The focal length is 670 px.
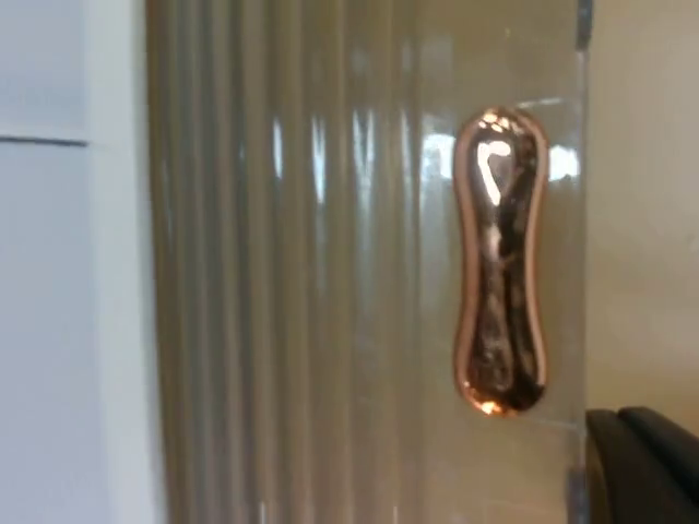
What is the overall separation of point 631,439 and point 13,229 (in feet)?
1.09

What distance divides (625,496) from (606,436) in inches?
0.54

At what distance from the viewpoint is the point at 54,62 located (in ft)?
1.15

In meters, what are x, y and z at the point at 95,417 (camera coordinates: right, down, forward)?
(-0.159, 0.089, 0.417)

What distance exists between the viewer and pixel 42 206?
1.199 ft

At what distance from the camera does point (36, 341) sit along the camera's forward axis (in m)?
0.38

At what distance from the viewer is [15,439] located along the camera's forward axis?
0.39 m

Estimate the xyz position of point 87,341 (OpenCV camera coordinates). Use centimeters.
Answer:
(-15.8, 4.0, 40.2)

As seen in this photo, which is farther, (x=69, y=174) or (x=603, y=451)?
(x=69, y=174)

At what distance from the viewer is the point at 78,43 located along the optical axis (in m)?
0.36

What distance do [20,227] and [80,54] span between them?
0.10 metres

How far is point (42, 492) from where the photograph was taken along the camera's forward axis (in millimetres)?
407

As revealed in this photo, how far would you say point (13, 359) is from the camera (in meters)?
0.38

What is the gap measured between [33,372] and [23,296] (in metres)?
0.05

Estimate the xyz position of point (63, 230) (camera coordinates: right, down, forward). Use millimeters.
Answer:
(-161, -24, 376)

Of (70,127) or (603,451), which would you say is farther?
(70,127)

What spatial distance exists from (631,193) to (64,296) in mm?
305

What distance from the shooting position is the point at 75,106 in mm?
363

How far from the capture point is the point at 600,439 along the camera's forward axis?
129 millimetres

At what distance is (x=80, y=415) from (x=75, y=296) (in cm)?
7.6

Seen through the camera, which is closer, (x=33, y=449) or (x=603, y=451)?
(x=603, y=451)
